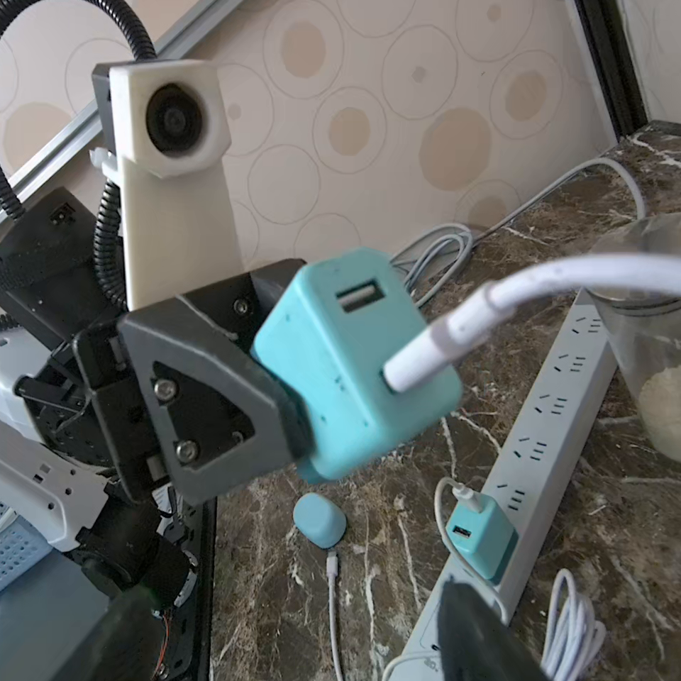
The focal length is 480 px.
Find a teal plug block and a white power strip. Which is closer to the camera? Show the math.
Teal plug block: at (346, 317), depth ≈ 9.9 cm
White power strip: at (535, 464), depth ≈ 36.8 cm
Depths: 9.9 < 36.8
Closer: teal plug block
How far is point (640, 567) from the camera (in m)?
0.309
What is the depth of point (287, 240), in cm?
71.3
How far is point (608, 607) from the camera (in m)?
0.304
